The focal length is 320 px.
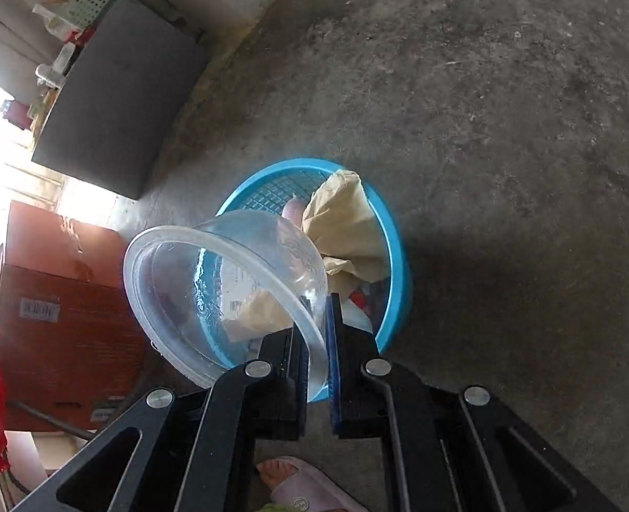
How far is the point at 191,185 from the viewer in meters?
0.763

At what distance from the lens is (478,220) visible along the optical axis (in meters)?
0.412

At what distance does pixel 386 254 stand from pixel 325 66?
528 mm

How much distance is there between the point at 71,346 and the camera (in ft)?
1.875

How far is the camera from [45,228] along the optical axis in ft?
2.064

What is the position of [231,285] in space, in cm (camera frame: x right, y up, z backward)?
(-3.5, -1.3, -13.0)

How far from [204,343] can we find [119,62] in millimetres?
926

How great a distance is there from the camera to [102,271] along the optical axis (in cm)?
66.1

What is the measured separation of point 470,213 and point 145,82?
0.917 metres

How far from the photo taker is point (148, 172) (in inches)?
35.56

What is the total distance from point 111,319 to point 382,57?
2.759 ft

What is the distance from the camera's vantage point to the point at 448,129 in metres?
0.454

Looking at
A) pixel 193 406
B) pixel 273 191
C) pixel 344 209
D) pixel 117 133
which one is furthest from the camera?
pixel 117 133

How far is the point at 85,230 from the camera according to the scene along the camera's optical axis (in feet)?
2.624

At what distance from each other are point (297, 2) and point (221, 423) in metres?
1.022

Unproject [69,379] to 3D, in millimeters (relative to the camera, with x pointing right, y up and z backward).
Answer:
(-616, -328, -586)

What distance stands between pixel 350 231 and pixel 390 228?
0.038 metres

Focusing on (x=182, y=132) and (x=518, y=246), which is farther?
(x=182, y=132)

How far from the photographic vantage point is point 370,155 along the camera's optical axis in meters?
0.518

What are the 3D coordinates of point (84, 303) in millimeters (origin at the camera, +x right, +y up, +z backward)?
(-512, -117, -573)

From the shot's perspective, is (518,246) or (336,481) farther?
(336,481)

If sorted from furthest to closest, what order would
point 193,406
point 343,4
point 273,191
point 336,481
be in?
1. point 343,4
2. point 336,481
3. point 273,191
4. point 193,406

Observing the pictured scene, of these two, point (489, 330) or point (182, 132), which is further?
point (182, 132)
